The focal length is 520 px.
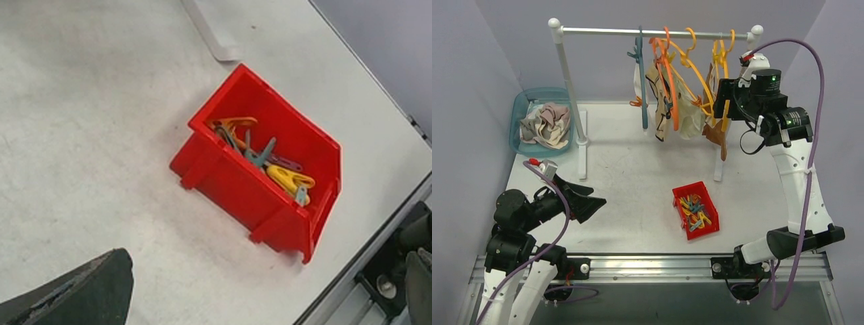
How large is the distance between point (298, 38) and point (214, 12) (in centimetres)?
15.7

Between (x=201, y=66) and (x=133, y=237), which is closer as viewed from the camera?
(x=133, y=237)

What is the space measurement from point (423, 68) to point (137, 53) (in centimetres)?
49.8

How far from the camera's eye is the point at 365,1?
868 millimetres

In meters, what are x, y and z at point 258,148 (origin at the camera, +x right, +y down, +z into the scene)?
(0.049, -0.014, 0.587)

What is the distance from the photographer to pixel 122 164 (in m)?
0.51

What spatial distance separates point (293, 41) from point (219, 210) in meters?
0.34

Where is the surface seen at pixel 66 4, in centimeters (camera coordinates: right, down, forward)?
(-15.6, -16.6, 58.6)

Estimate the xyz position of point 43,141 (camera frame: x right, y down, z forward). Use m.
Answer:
(-0.150, -0.018, 0.483)

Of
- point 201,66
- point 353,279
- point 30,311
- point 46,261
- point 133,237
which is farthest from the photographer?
point 201,66

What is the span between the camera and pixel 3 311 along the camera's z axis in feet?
0.33

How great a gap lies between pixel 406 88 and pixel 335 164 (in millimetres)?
393

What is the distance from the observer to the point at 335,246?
1.918 feet

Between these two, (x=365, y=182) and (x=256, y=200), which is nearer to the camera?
(x=256, y=200)

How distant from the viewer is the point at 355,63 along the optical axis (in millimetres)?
817

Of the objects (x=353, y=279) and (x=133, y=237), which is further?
(x=353, y=279)

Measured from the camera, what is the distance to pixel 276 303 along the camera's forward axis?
504mm

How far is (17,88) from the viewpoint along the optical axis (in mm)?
500

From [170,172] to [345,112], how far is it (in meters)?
0.32

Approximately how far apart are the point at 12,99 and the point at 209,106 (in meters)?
0.17

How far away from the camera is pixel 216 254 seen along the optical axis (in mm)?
502

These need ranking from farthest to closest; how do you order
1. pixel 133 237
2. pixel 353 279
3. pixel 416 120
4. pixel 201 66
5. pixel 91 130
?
pixel 416 120, pixel 201 66, pixel 353 279, pixel 91 130, pixel 133 237

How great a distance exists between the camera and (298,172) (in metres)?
0.58
